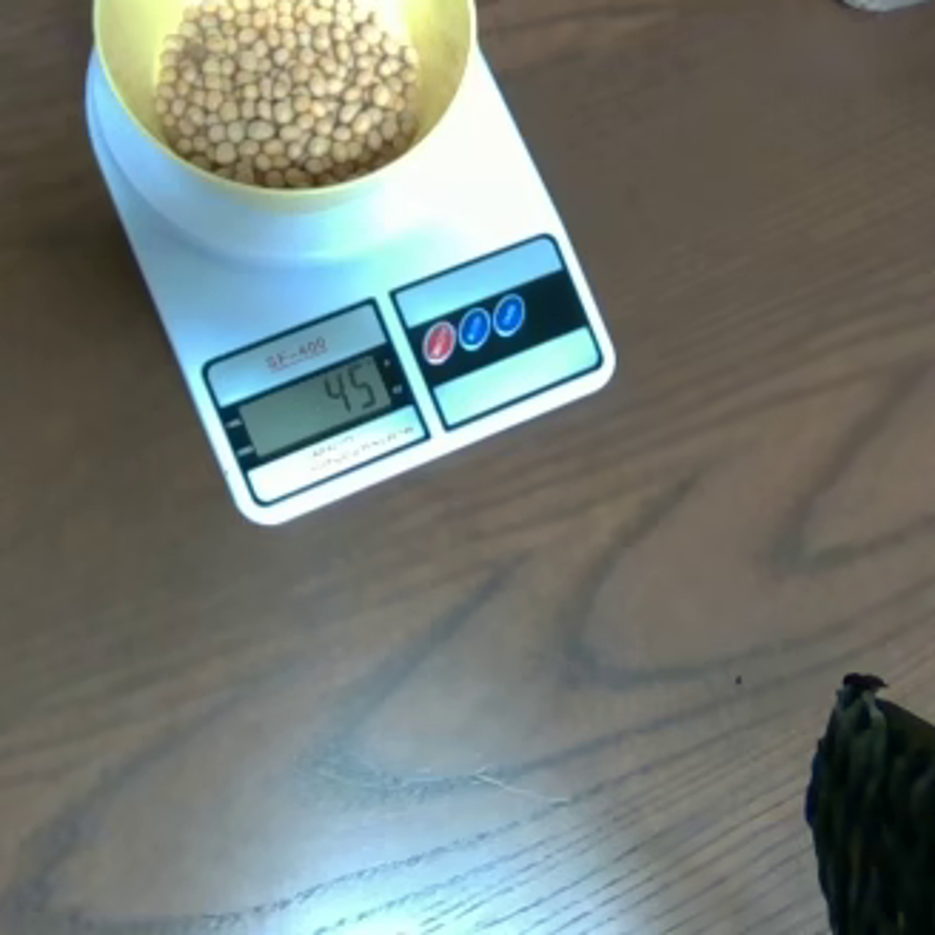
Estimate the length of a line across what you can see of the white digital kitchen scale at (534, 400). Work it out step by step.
Physical span ≈ 14.9 cm
Edge pixels: (156, 303), (526, 153)
Span in pixels = sqrt((526 - 156)^2 + (303 - 153)^2) = 399 px
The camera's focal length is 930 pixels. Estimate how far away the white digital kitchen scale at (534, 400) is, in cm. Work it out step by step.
Depth = focal length * physical span / span in pixels = 930 * 14.9 / 399 = 34.7 cm
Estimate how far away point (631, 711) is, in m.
0.341
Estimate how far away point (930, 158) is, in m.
0.398
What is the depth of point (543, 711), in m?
0.337
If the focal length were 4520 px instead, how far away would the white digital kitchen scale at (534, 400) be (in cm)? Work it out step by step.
Depth = focal length * physical span / span in pixels = 4520 * 14.9 / 399 = 168.8 cm
